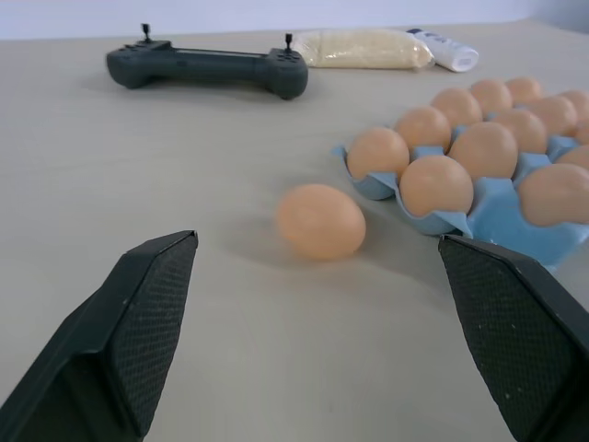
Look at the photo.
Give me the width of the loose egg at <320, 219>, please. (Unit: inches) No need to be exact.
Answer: approximately 2 inches
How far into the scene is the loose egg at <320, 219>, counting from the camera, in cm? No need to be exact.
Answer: approximately 18 centimetres
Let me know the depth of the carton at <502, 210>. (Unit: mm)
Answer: approximately 191 millimetres
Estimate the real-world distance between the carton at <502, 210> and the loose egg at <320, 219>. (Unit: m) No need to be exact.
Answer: approximately 0.10 metres
